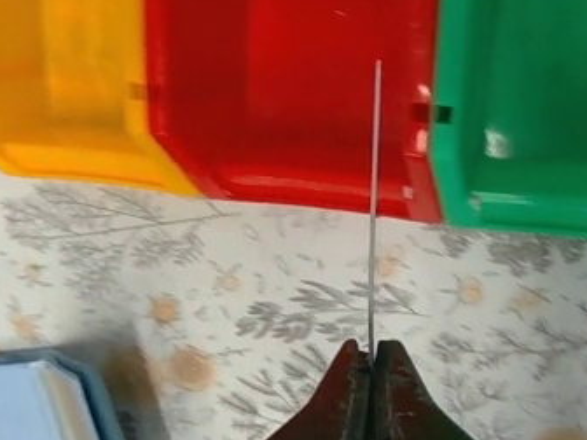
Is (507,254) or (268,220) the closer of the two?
(507,254)

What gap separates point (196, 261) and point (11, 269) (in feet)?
0.42

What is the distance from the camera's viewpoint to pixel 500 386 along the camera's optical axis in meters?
0.38

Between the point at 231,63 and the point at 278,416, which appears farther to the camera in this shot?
the point at 278,416

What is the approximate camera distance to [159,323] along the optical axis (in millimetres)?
453

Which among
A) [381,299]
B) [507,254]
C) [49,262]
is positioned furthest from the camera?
[49,262]

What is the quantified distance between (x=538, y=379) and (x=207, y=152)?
20.1 cm

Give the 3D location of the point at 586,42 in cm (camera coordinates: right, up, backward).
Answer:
(13.0, 7.9, -32.6)

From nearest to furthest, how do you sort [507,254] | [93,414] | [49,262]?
[507,254]
[93,414]
[49,262]

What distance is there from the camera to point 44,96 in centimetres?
43.0

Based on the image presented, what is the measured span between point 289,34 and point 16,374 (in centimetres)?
27.9

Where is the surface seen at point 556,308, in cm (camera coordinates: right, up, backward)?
(13.1, -4.4, -36.3)

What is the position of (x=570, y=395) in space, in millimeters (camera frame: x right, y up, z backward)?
(142, -90, -372)

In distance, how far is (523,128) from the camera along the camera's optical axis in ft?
1.13

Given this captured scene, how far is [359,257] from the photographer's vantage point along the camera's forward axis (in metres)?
0.40

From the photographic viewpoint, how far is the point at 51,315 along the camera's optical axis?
18.95 inches

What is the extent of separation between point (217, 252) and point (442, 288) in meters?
0.13

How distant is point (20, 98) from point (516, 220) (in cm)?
26.3

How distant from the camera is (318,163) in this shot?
349 millimetres

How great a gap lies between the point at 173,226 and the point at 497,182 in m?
0.19

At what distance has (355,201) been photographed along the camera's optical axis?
0.35 metres

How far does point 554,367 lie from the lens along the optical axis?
0.37 meters

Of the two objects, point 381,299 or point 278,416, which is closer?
point 381,299
